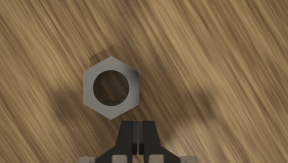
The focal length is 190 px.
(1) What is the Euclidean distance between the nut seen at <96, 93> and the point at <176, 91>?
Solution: Approximately 5.2 cm.
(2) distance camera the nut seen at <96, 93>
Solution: Approximately 11.2 cm.
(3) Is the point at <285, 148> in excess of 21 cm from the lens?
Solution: No.
